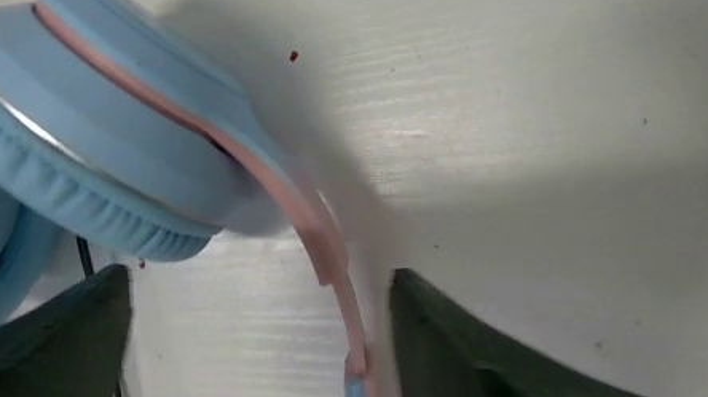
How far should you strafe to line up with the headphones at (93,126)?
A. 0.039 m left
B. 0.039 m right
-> A
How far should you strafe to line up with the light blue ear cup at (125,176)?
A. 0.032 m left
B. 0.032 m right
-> A
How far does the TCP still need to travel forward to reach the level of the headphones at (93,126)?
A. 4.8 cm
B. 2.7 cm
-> B
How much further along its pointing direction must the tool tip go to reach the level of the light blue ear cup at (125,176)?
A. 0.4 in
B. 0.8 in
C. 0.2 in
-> B
